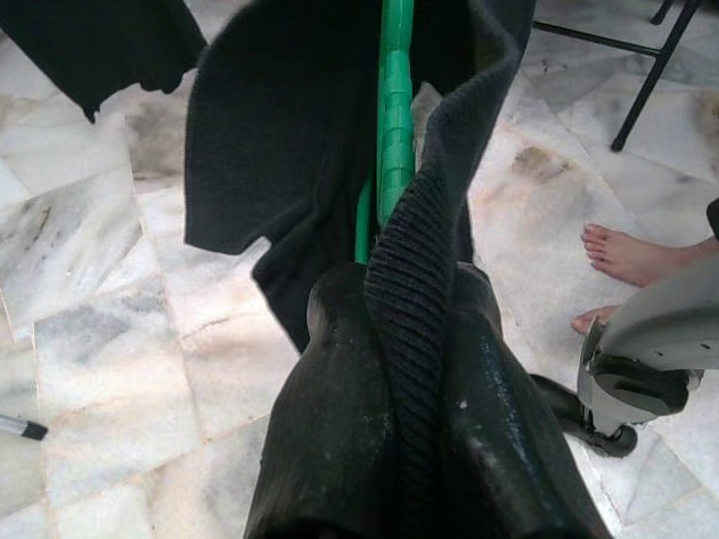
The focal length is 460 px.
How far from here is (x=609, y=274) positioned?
834mm

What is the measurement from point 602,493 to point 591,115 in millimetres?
803

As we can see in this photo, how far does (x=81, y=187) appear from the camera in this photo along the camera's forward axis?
1.026 metres

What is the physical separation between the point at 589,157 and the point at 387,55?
1.021 meters

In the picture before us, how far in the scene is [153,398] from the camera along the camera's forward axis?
815 mm

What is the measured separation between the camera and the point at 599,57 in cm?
113.8

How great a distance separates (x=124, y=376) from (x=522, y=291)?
752 mm

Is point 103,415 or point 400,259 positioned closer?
point 400,259

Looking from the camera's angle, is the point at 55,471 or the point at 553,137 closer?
the point at 55,471

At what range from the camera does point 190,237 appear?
0.540 feet

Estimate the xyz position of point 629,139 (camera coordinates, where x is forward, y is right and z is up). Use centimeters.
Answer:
(102.3, 60.5, 29.1)

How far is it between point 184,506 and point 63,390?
32.1 cm

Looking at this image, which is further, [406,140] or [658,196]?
[658,196]

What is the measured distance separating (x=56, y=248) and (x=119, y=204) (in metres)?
0.157

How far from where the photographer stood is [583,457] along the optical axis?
0.721 m

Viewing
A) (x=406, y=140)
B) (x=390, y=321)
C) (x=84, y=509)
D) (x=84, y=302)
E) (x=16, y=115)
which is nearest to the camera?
(x=390, y=321)

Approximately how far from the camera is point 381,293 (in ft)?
0.210

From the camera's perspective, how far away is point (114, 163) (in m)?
1.044

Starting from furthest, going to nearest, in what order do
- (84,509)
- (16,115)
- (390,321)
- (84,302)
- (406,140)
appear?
1. (16,115)
2. (84,302)
3. (84,509)
4. (406,140)
5. (390,321)

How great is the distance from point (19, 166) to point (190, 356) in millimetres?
664

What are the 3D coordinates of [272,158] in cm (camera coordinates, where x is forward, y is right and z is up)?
(15.1, -2.8, 3.6)

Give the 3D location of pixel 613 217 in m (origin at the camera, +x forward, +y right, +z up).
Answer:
(0.928, 0.516, 0.106)

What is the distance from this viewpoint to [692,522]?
0.672 meters
